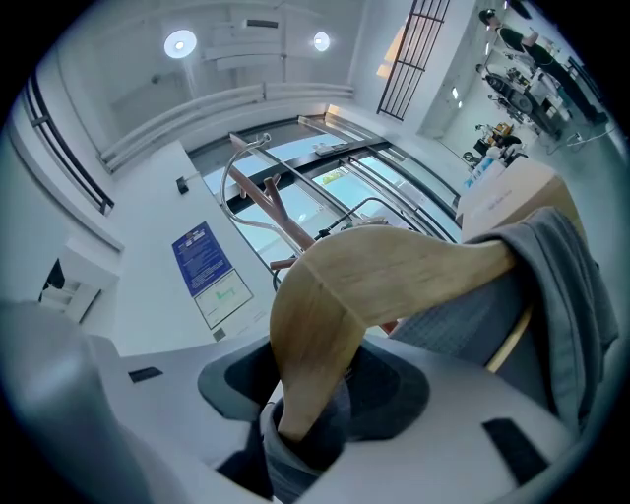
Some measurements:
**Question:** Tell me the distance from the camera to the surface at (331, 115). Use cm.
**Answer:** Roughly 291 cm

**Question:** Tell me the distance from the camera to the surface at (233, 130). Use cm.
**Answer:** Roughly 195 cm

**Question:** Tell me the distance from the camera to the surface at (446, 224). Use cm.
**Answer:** Roughly 218 cm

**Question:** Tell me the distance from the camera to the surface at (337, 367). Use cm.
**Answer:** Roughly 7 cm

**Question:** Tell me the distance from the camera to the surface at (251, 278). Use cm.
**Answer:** Roughly 76 cm

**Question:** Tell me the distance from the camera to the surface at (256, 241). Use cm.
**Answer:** Roughly 122 cm

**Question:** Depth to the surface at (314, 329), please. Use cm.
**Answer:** Roughly 7 cm

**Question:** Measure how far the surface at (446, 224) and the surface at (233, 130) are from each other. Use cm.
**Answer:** Roughly 415 cm

